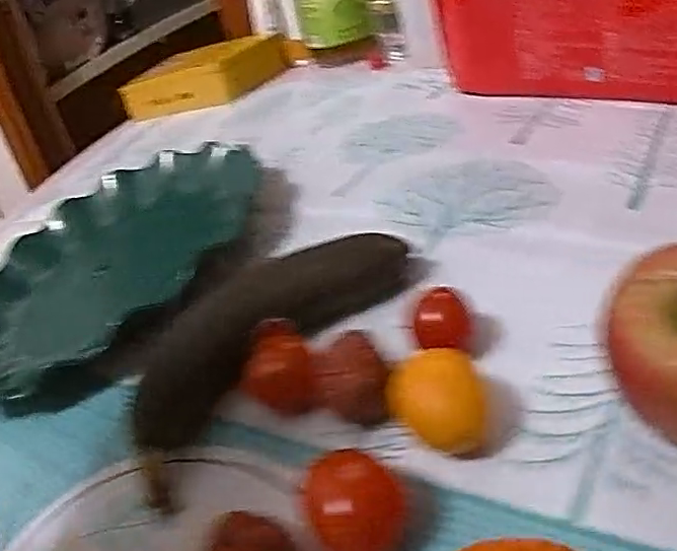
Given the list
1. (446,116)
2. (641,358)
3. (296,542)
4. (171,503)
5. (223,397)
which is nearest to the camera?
(641,358)

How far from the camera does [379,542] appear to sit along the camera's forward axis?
0.536ft

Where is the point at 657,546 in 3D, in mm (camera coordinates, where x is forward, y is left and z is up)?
(147, -90, -76)

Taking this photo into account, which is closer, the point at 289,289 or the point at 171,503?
the point at 171,503

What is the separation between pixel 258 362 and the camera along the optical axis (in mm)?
234

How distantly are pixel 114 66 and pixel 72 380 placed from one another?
4.586ft

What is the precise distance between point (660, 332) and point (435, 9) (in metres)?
0.362

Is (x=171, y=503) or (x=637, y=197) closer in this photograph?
(x=171, y=503)

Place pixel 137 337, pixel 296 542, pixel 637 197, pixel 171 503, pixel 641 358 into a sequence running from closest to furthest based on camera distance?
pixel 641 358, pixel 296 542, pixel 171 503, pixel 637 197, pixel 137 337

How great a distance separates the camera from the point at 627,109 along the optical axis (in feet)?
1.298

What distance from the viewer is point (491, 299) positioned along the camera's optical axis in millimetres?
258

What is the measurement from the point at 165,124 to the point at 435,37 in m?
0.303

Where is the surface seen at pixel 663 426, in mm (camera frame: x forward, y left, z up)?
(159, -95, -42)

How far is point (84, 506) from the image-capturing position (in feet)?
0.778

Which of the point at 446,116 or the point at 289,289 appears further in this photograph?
the point at 446,116

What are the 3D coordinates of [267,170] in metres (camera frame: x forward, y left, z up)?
(0.447, 0.054, 0.077)

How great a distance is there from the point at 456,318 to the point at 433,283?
56 millimetres

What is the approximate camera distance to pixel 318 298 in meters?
0.264

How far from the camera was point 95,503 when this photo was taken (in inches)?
9.30

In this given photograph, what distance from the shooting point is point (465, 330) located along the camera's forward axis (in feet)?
0.734

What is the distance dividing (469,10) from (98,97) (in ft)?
4.238

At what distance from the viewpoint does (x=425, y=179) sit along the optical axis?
36.6 centimetres

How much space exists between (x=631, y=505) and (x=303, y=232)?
23.9 centimetres
